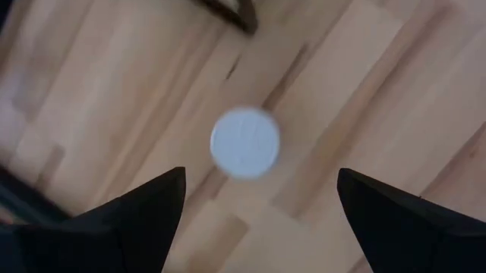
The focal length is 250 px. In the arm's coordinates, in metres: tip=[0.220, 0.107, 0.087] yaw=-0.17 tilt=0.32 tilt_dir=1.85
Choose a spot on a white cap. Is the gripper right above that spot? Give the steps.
White cap: pixel (245, 136)
Going straight down, the gripper lands at: (269, 172)
Gap right in the image ≈ -0.014 m
Gap up in the image ≈ 0.020 m
Image right, in the arm's axes = (cos(yaw), sin(yaw)) = (cos(-0.17), sin(-0.17)) = (0.986, -0.169)
Image up, in the arm's axes = (-sin(yaw), cos(yaw)) = (0.169, 0.986)
Move = gap right × image right + gap up × image up = -0.014 × (0.986, -0.169) + 0.020 × (0.169, 0.986) = (-0.010, 0.022) m
New position = tip + move = (0.220, 0.107) + (-0.010, 0.022) = (0.210, 0.129) m
Length of the move = √((-0.010)² + 0.022²) = 0.024 m
Lined up (within 0.02 m)? 0.024 ≥ 0.02, so no
